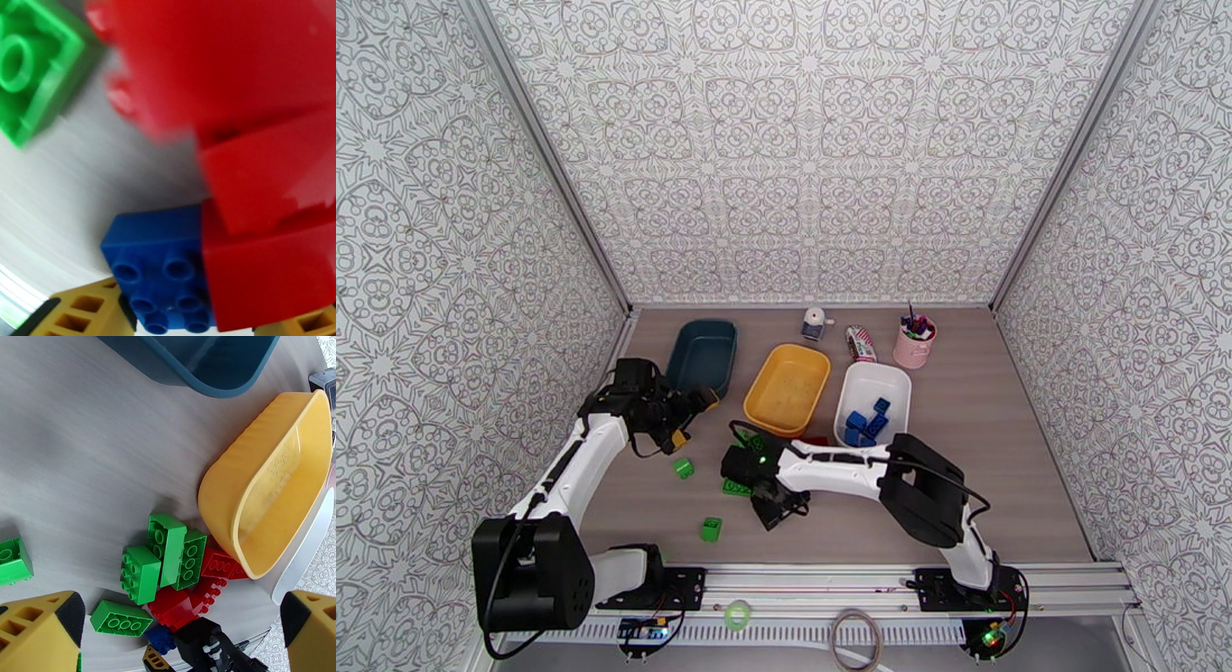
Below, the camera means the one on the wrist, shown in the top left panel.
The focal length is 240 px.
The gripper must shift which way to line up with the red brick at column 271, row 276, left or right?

Horizontally, the red brick at column 271, row 276 is offset from the gripper to the right.

